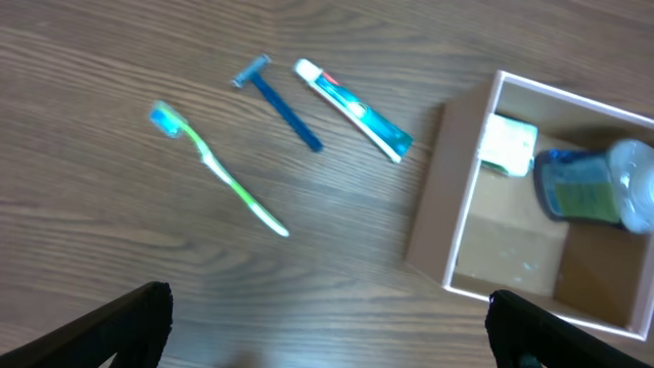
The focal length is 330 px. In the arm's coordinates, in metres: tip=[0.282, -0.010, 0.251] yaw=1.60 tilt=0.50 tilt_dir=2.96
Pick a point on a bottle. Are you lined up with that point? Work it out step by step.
Bottle: at (594, 184)
Going straight down, the gripper lands at: (298, 222)
Offset right in the picture: about 0.268 m
Offset up in the picture: about 0.043 m
Picture right, in the arm's axes = (cos(yaw), sin(yaw)) = (cos(1.60), sin(1.60)) = (-0.029, 1.000)
Picture up, in the arm's axes = (-sin(yaw), cos(yaw)) = (-1.000, -0.029)
Move = offset right * picture right + offset up * picture up = 0.268 * (-0.029, 1.000) + 0.043 * (-1.000, -0.029) = (-0.051, 0.267) m
New position = tip + move = (0.282, -0.010) + (-0.051, 0.267) = (0.231, 0.257) m
Distance to move = sqrt((-0.051)^2 + 0.267^2) = 0.272 m
Lined up (within 0.02 m)? 0.272 >= 0.02, so no
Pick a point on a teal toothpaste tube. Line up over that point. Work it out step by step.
Teal toothpaste tube: at (391, 139)
Going straight down, the gripper lands at: (298, 222)
Offset right in the picture: about 0.097 m
Offset up in the picture: about 0.090 m
Picture right, in the arm's axes = (cos(yaw), sin(yaw)) = (cos(1.60), sin(1.60)) = (-0.029, 1.000)
Picture up, in the arm's axes = (-sin(yaw), cos(yaw)) = (-1.000, -0.029)
Move = offset right * picture right + offset up * picture up = 0.097 * (-0.029, 1.000) + 0.090 * (-1.000, -0.029) = (-0.093, 0.094) m
New position = tip + move = (0.282, -0.010) + (-0.093, 0.094) = (0.189, 0.084) m
Distance to move = sqrt((-0.093)^2 + 0.094^2) = 0.132 m
Lined up before moving (within 0.02 m)? 0.132 >= 0.02, so no
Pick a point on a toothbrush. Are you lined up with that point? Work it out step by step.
Toothbrush: at (171, 123)
Going straight down, the gripper lands at: (298, 222)
Offset right in the picture: about -0.129 m
Offset up in the picture: about 0.100 m
Picture right, in the arm's axes = (cos(yaw), sin(yaw)) = (cos(1.60), sin(1.60)) = (-0.029, 1.000)
Picture up, in the arm's axes = (-sin(yaw), cos(yaw)) = (-1.000, -0.029)
Move = offset right * picture right + offset up * picture up = -0.129 * (-0.029, 1.000) + 0.100 * (-1.000, -0.029) = (-0.096, -0.132) m
New position = tip + move = (0.282, -0.010) + (-0.096, -0.132) = (0.186, -0.142) m
Distance to move = sqrt((-0.096)^2 + (-0.132)^2) = 0.163 m
Lined up (within 0.02 m)? 0.163 >= 0.02, so no
